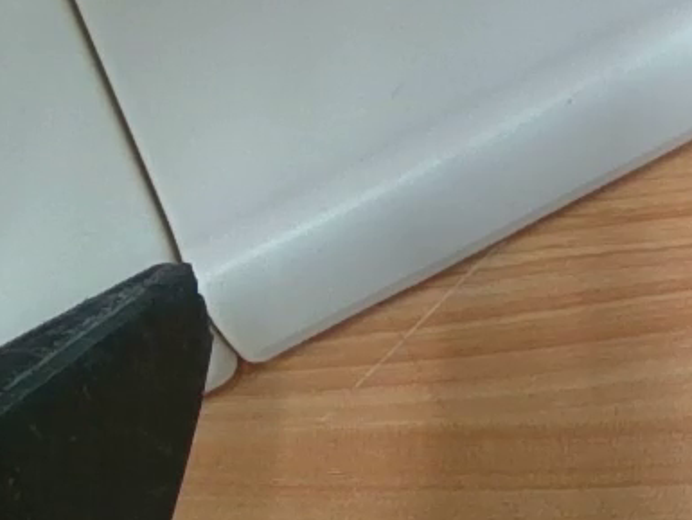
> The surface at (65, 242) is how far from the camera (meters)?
Approximately 0.220 meters.
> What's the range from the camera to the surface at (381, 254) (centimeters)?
Somewhere near 21.5 centimeters.
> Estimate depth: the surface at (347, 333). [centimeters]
The camera is 22.7 centimeters from the surface at (347, 333).
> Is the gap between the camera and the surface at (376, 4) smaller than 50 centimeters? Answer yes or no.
yes
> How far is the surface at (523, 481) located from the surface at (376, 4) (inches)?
Around 3.7 inches.
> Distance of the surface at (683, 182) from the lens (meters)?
Approximately 0.224 meters.
